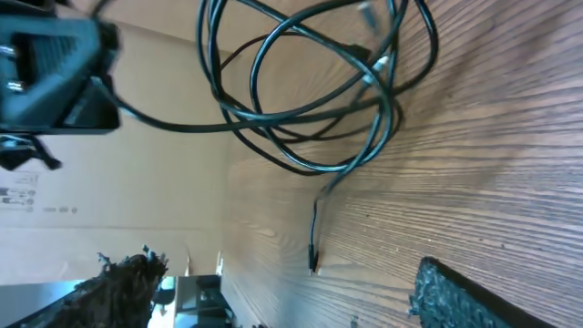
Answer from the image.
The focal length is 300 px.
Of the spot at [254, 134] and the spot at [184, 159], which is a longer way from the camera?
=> The spot at [184, 159].
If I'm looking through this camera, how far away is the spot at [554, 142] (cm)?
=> Roughly 19.1 centimeters.
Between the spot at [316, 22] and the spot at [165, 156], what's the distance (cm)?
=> Roughly 67.7 centimeters.
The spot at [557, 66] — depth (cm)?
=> Roughly 19.3 centimeters.
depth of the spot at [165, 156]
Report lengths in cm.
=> Roughly 96.5 centimeters.
